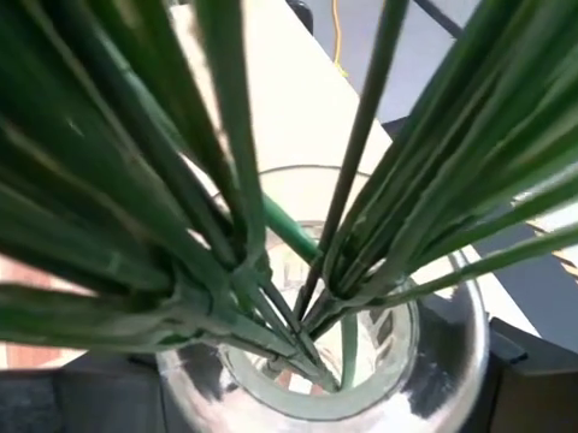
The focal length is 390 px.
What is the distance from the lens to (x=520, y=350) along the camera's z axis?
6.4 cm

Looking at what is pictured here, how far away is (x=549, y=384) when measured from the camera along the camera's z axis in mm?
51

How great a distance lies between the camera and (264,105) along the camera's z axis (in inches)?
17.55

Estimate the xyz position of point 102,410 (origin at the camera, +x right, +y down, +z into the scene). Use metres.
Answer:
(-0.020, 0.021, 0.042)

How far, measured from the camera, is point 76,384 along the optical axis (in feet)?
0.121

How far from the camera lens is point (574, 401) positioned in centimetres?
4.8

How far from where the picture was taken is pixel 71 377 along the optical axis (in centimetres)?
3.6

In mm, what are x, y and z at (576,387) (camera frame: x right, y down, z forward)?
(34, 20, 47)

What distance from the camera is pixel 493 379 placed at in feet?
0.203

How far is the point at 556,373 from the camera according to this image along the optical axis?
5.0cm

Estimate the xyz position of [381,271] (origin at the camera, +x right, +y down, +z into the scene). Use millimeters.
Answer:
(20, 12, 84)

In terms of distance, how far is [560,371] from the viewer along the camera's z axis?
50 millimetres

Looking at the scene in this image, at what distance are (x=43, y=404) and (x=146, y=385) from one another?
0.76 inches
